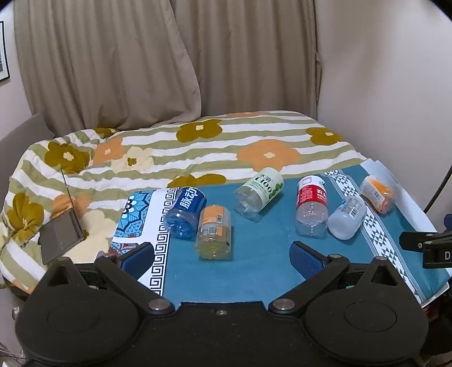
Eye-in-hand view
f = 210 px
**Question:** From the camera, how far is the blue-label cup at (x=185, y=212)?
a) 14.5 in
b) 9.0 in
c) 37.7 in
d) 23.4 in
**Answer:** a)

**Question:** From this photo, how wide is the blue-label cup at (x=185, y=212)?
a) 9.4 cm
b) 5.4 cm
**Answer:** b)

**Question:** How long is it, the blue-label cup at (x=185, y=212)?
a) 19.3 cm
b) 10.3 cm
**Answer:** b)

